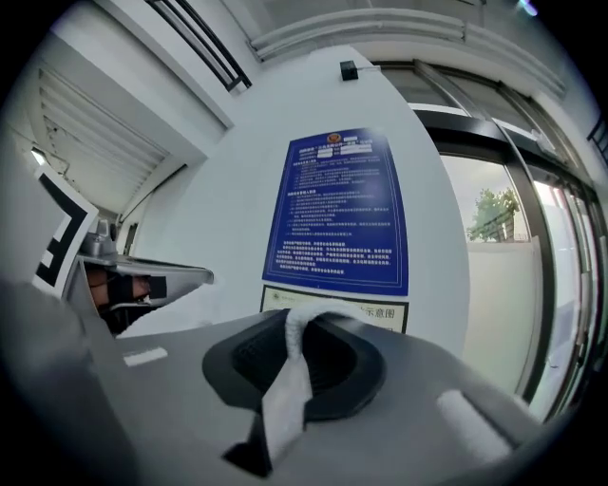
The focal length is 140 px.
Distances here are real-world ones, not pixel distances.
spatial distance point x=188, y=133 to point x=352, y=282: 104.6 cm.
depth at point x=352, y=282: 24.9 cm.
point x=389, y=242 distance to camera: 24.5 cm.
distance from point x=389, y=242 to point x=262, y=114: 87.8 cm.
point x=420, y=191 z distance from camera: 24.7 cm.
farther of point x=350, y=195 and point x=262, y=114: Point x=262, y=114.
point x=239, y=274 distance from viewpoint: 35.1 cm.
